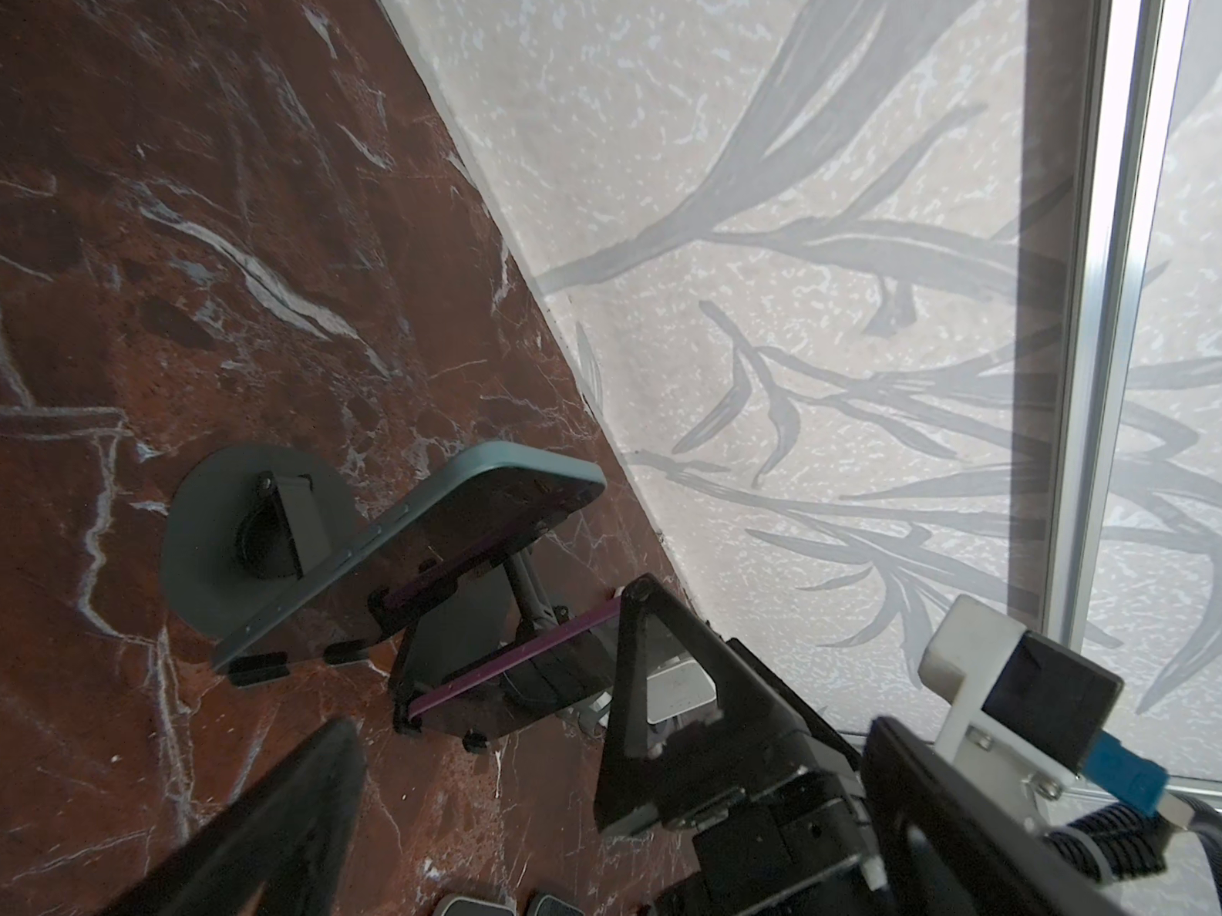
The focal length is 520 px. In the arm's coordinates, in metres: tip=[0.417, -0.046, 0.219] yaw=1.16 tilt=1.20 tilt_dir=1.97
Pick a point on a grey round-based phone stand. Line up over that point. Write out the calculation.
Grey round-based phone stand: pixel (227, 543)
Spot straight below the gripper: (110, 682)
Offset right in the picture ≈ 0.030 m
Offset up in the picture ≈ 0.050 m
Picture right, in the arm's axes = (cos(yaw), sin(yaw)) = (cos(1.16), sin(1.16)) = (0.399, 0.917)
Picture up, in the arm's axes = (-sin(yaw), cos(yaw)) = (-0.917, 0.399)
Move = offset right × picture right + offset up × picture up = 0.030 × (0.399, 0.917) + 0.050 × (-0.917, 0.399) = (-0.034, 0.047) m
Target = tip + move = (0.417, -0.046) + (-0.034, 0.047) = (0.383, 0.001) m
Distance to move = √((-0.034)² + 0.047²) = 0.058 m
Lined up to begin with (within 0.02 m)? 0.058 ≥ 0.02, so no
